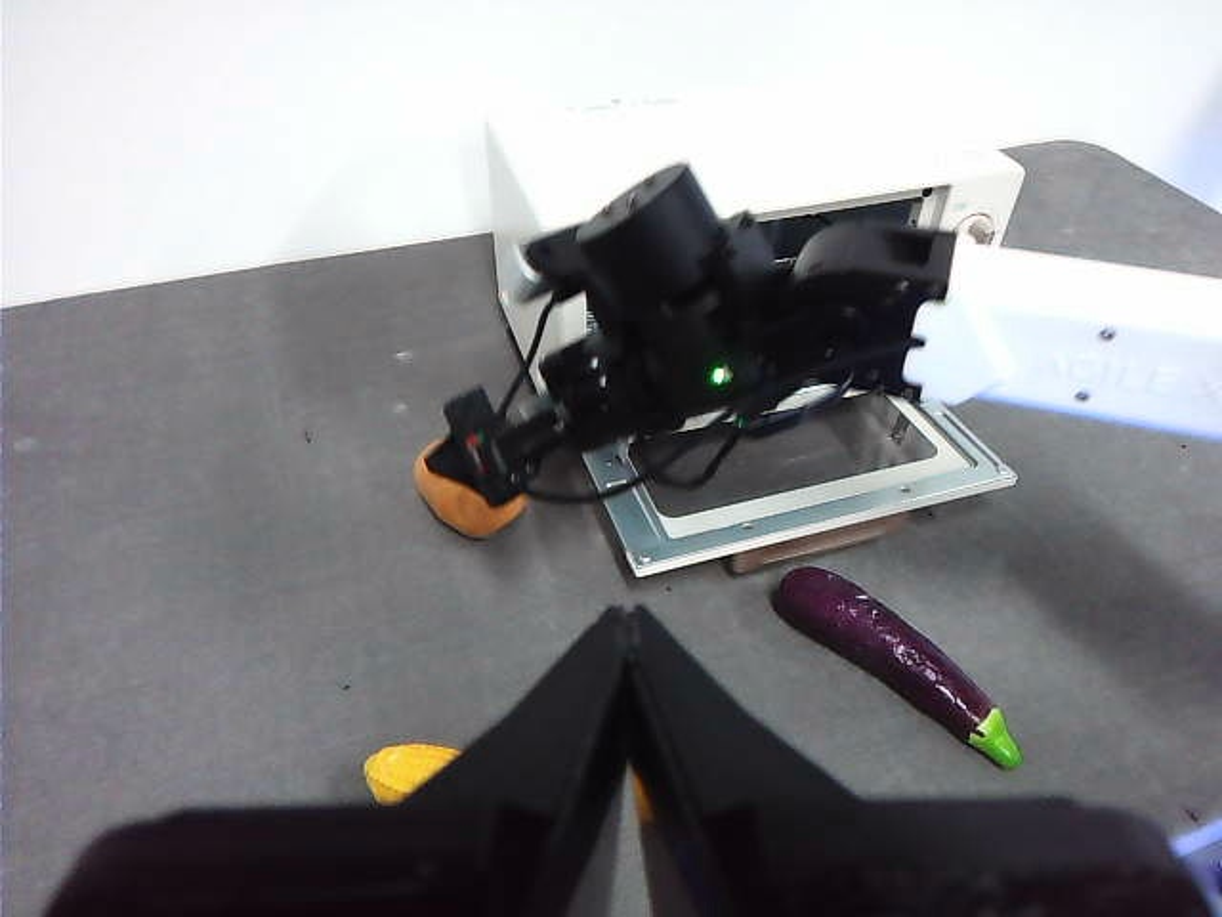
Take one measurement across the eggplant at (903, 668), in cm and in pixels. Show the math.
Physical size ~ 3.6 cm
Edges: (891, 686), (924, 637)
Apparent size = sqrt((924 - 891)**2 + (686 - 637)**2) = 59 px
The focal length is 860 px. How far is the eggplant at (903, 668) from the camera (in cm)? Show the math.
Distance = focal length * physical size / apparent size = 860 * 3.6 / 59 = 52.5 cm
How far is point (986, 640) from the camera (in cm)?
57.1
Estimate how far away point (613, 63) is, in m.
0.87
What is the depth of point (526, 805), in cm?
7.6
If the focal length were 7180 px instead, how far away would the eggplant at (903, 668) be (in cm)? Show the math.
Distance = focal length * physical size / apparent size = 7180 * 3.6 / 59 = 438.1 cm
